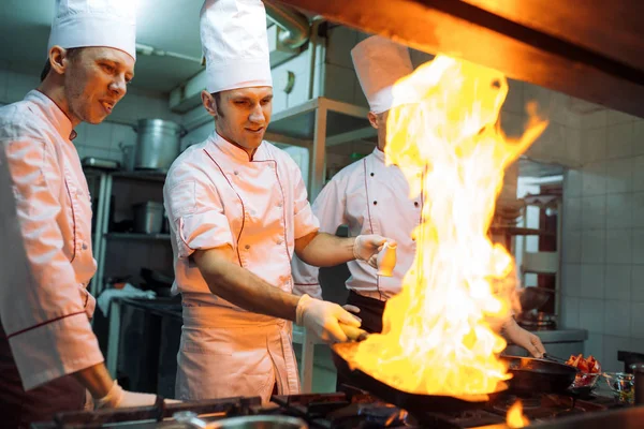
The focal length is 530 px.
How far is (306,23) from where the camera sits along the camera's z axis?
130 inches

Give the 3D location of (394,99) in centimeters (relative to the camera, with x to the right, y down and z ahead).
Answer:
(34, -54, 244)

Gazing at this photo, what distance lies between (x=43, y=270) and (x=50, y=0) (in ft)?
10.7

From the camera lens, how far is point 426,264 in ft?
6.30

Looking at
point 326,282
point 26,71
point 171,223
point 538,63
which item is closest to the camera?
point 538,63

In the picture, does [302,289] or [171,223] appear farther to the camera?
[302,289]

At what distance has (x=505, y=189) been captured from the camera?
138 inches

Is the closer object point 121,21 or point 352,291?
point 121,21

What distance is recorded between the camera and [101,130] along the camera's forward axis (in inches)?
215

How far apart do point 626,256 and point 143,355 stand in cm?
338

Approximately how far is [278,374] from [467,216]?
2.77 feet

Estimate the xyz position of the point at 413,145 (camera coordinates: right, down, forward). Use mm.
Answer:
(423, -319, 2426)

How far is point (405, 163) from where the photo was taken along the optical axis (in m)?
2.55

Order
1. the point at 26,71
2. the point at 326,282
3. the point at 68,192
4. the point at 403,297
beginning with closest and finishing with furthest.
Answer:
the point at 68,192 → the point at 403,297 → the point at 326,282 → the point at 26,71

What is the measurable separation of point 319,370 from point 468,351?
214 cm

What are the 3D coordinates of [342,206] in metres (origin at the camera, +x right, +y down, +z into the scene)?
(0.10, -0.04, 2.58)

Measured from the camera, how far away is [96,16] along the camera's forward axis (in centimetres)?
150

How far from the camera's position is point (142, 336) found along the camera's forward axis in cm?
388

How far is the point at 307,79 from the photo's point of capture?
352 cm

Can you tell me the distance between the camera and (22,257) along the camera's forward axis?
114 cm

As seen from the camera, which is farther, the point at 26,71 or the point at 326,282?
the point at 26,71

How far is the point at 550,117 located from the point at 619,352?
1629 mm

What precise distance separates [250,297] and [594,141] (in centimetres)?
312
